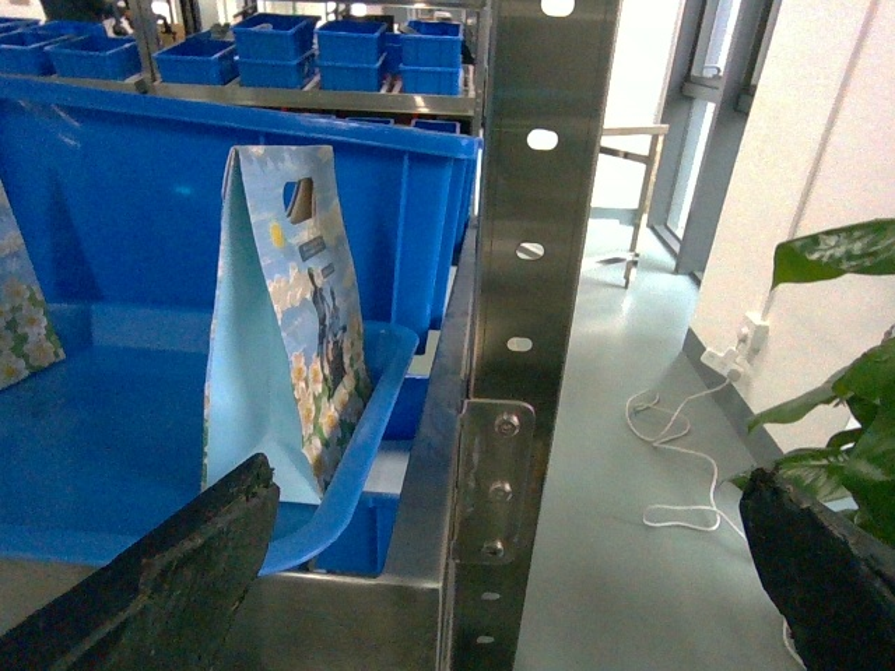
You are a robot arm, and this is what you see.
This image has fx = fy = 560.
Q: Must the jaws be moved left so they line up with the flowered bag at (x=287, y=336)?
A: yes
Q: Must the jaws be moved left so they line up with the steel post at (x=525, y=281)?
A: no
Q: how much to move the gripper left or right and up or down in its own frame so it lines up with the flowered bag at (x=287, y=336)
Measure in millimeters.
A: left: 80 millimeters, down: 40 millimeters
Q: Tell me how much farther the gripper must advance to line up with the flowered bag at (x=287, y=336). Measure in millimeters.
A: 120 millimeters
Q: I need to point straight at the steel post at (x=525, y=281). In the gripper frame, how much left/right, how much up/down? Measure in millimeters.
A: right: 19 millimeters, down: 36 millimeters
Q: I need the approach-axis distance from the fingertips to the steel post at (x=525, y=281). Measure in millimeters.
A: 168 millimeters
